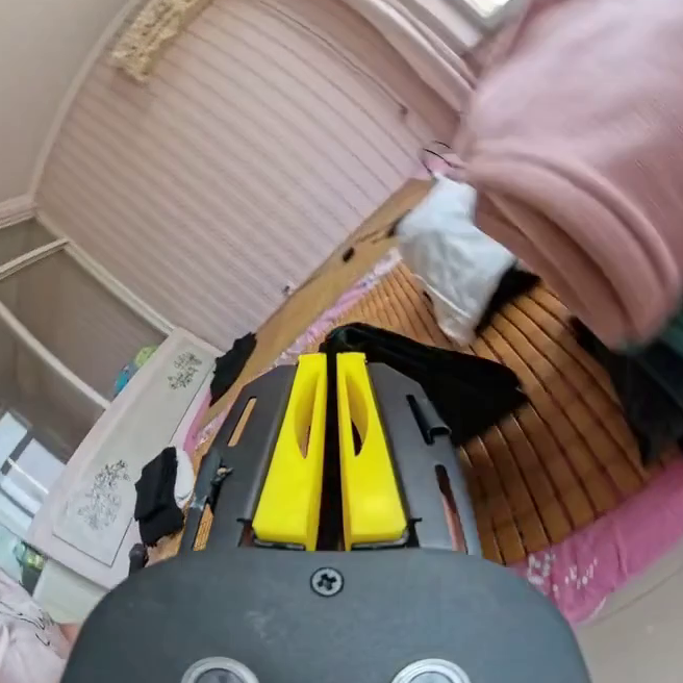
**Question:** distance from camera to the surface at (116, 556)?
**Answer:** About 974 mm.

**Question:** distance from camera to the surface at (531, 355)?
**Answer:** About 358 mm.

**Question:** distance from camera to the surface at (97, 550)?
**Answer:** About 930 mm.

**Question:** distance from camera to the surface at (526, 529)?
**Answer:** About 225 mm.

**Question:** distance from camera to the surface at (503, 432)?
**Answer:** About 324 mm.

